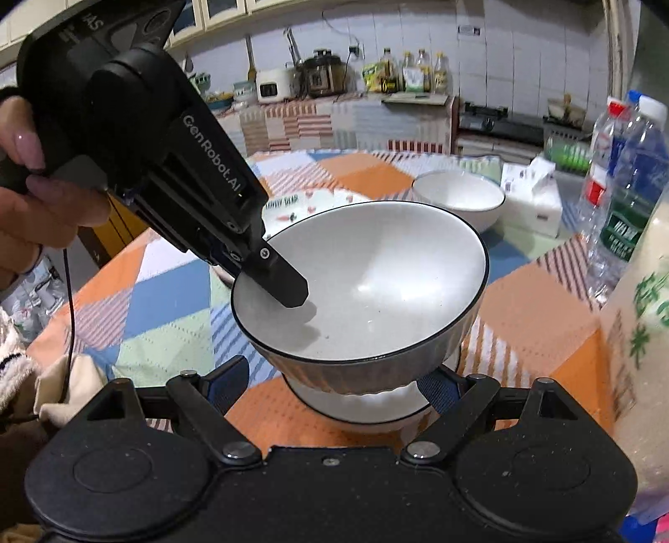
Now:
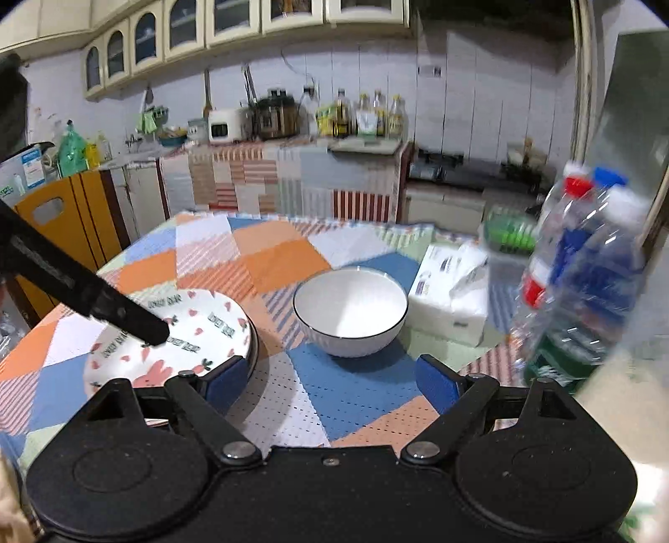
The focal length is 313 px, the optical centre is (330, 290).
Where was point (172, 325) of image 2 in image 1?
[291, 220]
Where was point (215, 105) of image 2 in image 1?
[259, 68]
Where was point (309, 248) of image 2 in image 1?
[395, 171]
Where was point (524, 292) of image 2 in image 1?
[587, 193]
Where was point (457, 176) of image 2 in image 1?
[504, 127]
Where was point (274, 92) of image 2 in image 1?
[320, 52]
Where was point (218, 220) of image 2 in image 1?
[297, 156]
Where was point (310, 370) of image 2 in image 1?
hidden
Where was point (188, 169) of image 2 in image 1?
[240, 128]
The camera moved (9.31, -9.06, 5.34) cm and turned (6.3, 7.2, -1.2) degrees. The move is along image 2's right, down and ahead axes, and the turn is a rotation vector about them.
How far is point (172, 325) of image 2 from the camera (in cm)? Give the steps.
In image 1: (291, 220)
Lens distortion: too large to triangulate
Depth ≈ 34.7 cm
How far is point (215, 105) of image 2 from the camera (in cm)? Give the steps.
In image 1: (259, 68)
Lens distortion: too large to triangulate
Depth ≈ 163.2 cm
